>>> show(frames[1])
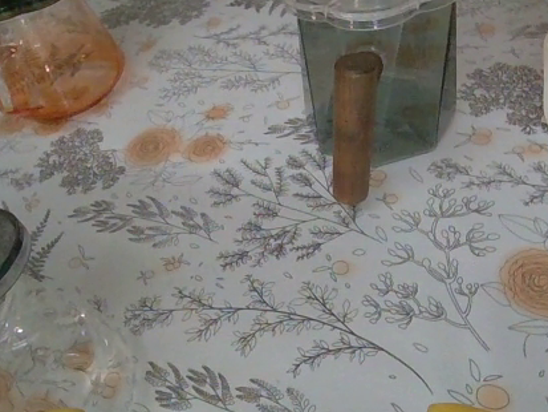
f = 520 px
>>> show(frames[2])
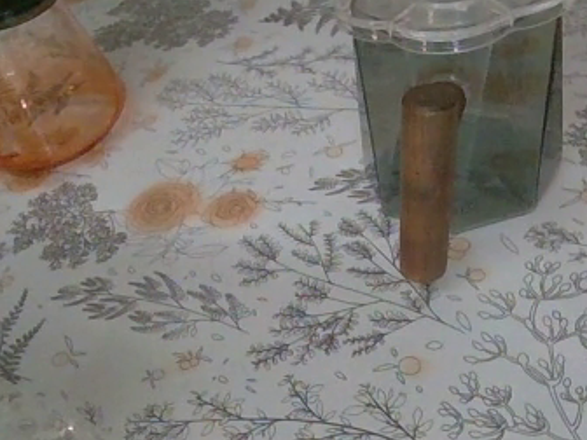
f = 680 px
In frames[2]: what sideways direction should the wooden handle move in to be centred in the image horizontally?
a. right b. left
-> b.
